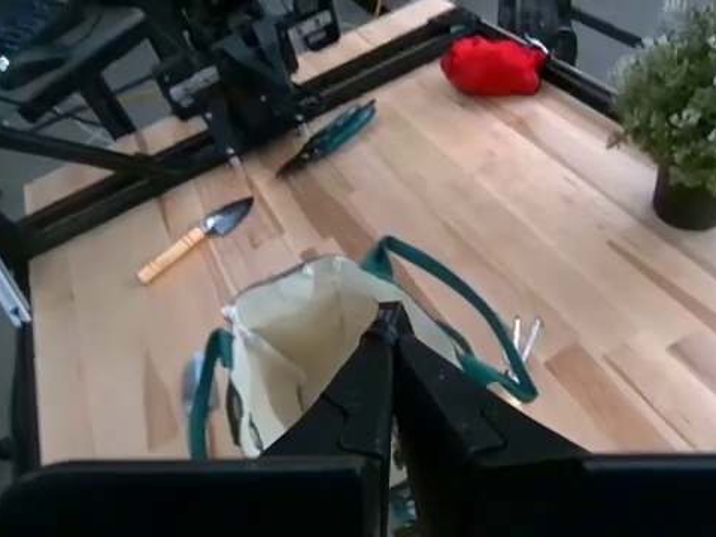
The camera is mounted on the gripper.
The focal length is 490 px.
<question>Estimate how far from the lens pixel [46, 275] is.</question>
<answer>624 millimetres.</answer>
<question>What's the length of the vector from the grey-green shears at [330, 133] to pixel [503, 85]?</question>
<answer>238 millimetres.</answer>
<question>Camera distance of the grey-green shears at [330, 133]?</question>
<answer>659 millimetres.</answer>
